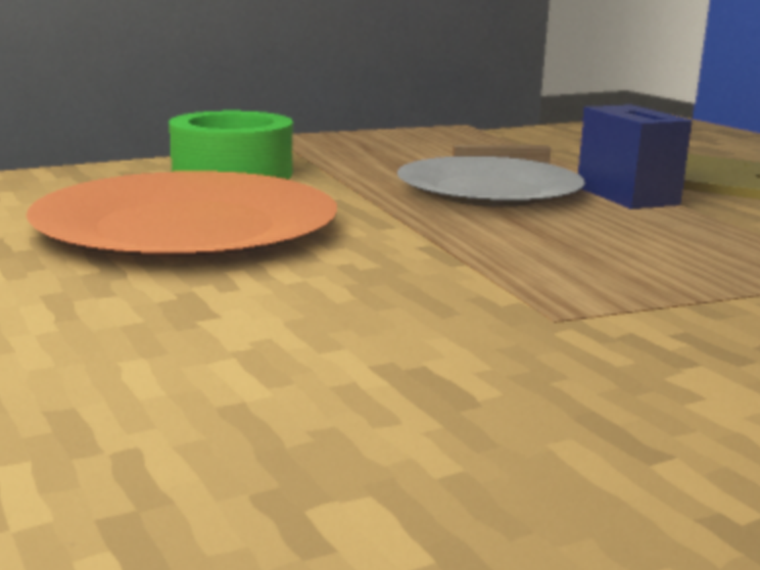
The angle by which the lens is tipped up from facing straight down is 70 deg.
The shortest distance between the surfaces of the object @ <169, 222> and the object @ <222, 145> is 0.9 cm.
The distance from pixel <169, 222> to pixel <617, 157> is 36.0 cm.
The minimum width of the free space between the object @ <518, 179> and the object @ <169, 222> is 7.7 cm.
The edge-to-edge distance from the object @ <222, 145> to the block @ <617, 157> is 24.9 cm.
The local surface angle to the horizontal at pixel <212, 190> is 16 deg.
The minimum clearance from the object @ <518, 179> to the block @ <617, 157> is 0.6 cm.
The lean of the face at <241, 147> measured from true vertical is 0 deg.
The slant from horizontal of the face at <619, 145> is 90 deg.
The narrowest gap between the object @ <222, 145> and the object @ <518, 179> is 9.7 cm.
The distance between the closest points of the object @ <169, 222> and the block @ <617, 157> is 23.6 cm.
